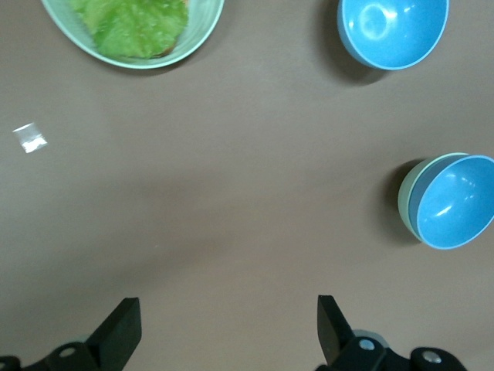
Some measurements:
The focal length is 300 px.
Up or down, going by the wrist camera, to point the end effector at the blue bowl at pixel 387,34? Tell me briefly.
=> It has to go up to point at the blue bowl at pixel 387,34.
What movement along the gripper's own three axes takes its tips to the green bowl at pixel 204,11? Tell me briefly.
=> It's 4.3 cm left, 25.3 cm up and 20.9 cm forward.
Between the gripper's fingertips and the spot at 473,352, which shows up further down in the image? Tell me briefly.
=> The spot at 473,352 is further down in the image.
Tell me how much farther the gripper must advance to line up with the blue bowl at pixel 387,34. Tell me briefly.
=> 24.9 cm from the fingertips.
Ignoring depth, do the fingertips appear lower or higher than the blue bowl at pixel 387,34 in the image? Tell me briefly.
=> The fingertips are lower in the image.
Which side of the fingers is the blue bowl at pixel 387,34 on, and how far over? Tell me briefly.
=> From here, 19.1 cm right.
